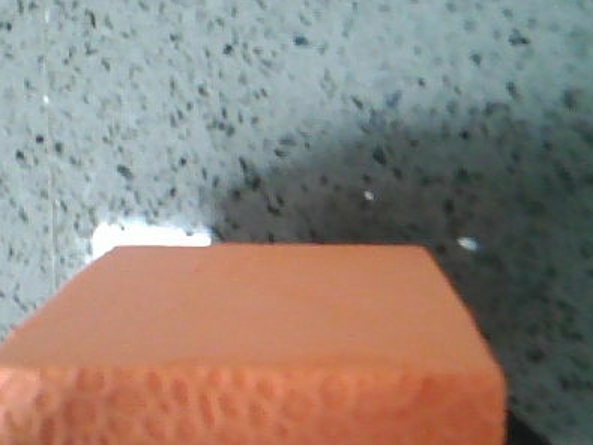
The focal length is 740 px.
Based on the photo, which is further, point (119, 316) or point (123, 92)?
point (123, 92)

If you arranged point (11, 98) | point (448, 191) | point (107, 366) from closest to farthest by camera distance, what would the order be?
point (107, 366) → point (448, 191) → point (11, 98)

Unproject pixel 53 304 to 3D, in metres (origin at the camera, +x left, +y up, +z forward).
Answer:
(0.034, -0.012, 0.103)

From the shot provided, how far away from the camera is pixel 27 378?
0.268 feet

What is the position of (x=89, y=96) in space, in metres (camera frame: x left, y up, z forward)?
(0.047, 0.029, 0.167)

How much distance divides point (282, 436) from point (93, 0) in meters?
0.116

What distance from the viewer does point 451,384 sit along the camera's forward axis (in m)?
0.082

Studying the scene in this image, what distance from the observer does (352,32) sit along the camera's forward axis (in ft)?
0.488

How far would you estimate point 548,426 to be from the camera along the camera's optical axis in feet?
0.497

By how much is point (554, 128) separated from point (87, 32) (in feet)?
0.329

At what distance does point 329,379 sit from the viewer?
0.082 metres

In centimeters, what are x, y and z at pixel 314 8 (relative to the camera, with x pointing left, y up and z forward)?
(-0.4, 4.3, 15.0)

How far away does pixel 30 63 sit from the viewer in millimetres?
169

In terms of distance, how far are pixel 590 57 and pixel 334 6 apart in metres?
0.048

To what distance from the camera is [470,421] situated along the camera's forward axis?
8.3cm

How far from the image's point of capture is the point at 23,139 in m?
0.173

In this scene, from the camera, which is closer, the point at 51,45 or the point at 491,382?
the point at 491,382

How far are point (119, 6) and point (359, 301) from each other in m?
0.094

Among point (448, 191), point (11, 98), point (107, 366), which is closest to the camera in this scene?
point (107, 366)

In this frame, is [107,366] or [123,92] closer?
[107,366]

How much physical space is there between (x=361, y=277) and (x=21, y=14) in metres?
0.106

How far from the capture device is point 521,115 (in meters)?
0.143

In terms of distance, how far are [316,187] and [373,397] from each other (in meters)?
0.079
